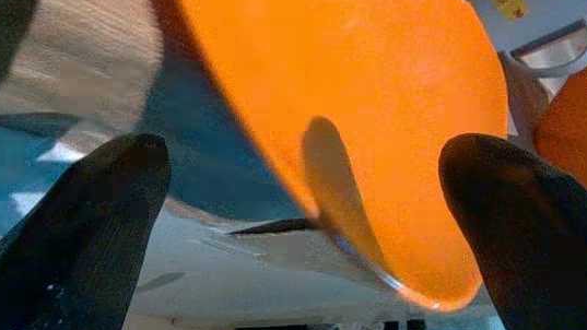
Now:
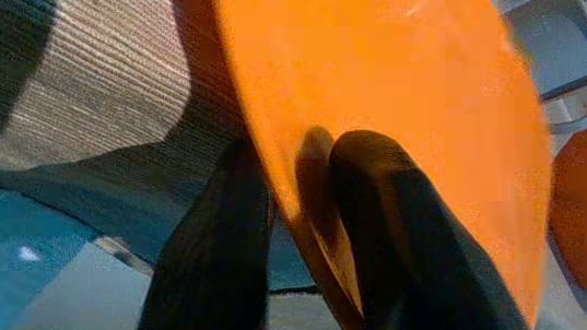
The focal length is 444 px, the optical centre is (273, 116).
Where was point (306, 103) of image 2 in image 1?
[279, 60]
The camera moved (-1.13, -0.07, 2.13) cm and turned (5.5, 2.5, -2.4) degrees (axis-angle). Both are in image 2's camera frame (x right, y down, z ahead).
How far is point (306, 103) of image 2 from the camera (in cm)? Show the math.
Same point in image 1: (279, 60)
Lens distortion: small
With the camera's turn undone = (279, 60) rotated by (-5.5, -2.5, 2.4) degrees = (261, 103)
Shift in x = 261 - 306 = -45 px
Pixels from centre = 261 - 273 = -12 px
Depth = (focal length * move right - pixels from centre * move ahead) / shift = (444 * (-1.13) - (-12) * 2.13) / (-45) = (-501.72 - (-25.56)) / (-45) = -476.16 / (-45) = 10.6 cm
